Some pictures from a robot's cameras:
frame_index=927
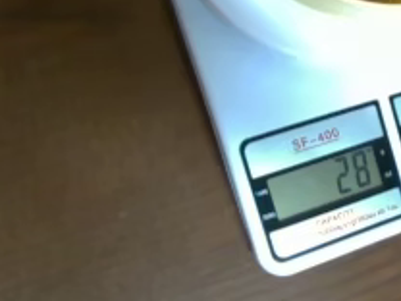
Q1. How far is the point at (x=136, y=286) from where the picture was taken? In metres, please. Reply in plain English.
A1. The depth at the point at (x=136, y=286) is 0.279 meters.

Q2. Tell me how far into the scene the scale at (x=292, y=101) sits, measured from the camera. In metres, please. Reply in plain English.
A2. As far as I can tell, the scale at (x=292, y=101) is 0.273 meters from the camera.

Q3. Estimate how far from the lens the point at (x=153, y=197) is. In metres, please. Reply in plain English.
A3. The estimated depth of the point at (x=153, y=197) from the camera is 0.285 meters.

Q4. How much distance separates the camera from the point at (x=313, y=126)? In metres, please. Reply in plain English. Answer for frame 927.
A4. Along the camera's viewing axis, the point at (x=313, y=126) is 0.274 meters out.

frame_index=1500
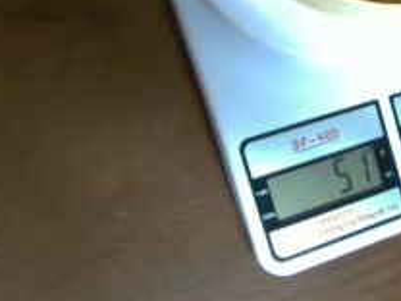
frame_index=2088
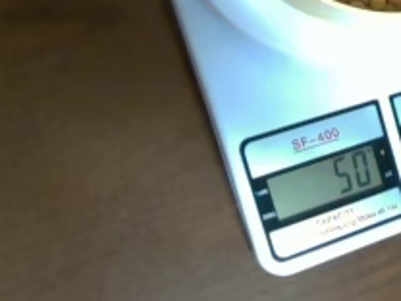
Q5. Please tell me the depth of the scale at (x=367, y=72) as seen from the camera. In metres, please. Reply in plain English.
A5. The z-distance from the camera to the scale at (x=367, y=72) is 0.276 meters.

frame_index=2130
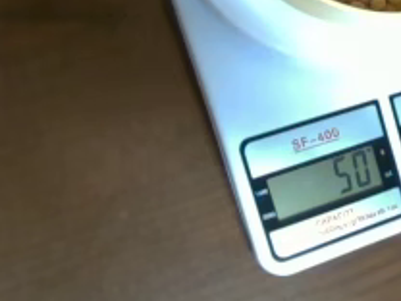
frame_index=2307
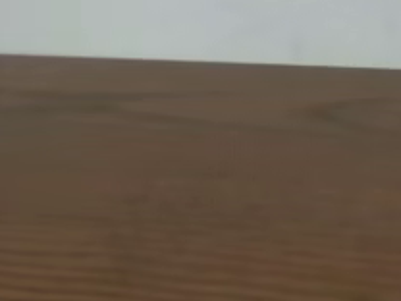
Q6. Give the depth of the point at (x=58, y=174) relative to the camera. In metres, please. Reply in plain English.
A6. The distance from the camera to the point at (x=58, y=174) is 0.464 meters.

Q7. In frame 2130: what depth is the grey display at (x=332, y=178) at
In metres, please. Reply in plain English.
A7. The z-distance from the camera to the grey display at (x=332, y=178) is 0.273 meters.

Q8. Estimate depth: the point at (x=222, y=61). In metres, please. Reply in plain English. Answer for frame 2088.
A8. Seen from the camera, the point at (x=222, y=61) lies at a depth of 0.272 meters.

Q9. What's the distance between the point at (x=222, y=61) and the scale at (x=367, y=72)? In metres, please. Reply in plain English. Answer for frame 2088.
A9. Taking depth into account, the point at (x=222, y=61) and the scale at (x=367, y=72) are 0.065 meters apart.

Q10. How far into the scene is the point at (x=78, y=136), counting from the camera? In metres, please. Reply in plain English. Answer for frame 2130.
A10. The range from the camera to the point at (x=78, y=136) is 0.285 meters.

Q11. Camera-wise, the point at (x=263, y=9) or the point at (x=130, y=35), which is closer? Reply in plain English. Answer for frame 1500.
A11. For the point at (x=263, y=9) versus the point at (x=130, y=35), closer to the camera is the point at (x=263, y=9).

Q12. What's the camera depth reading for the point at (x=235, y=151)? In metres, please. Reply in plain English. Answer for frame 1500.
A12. Measured from the camera, the point at (x=235, y=151) is 0.268 meters away.

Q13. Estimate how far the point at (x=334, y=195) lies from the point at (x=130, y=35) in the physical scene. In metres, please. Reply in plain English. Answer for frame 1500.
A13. The point at (x=334, y=195) lies at a distance from the point at (x=130, y=35) of about 0.116 meters.

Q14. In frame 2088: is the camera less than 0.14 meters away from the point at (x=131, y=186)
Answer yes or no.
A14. no

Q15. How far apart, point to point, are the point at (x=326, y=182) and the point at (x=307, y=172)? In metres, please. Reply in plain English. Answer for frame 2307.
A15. The point at (x=326, y=182) and the point at (x=307, y=172) are 0.019 meters apart.

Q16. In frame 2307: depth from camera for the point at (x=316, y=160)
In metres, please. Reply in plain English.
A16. From where the picture was taken, the point at (x=316, y=160) is about 0.448 meters away.

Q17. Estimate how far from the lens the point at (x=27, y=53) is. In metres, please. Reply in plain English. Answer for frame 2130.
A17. In camera coordinates, the point at (x=27, y=53) has a depth of 0.289 meters.

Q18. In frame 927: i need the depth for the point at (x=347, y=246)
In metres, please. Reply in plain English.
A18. Measured from the camera, the point at (x=347, y=246) is 0.274 meters away.

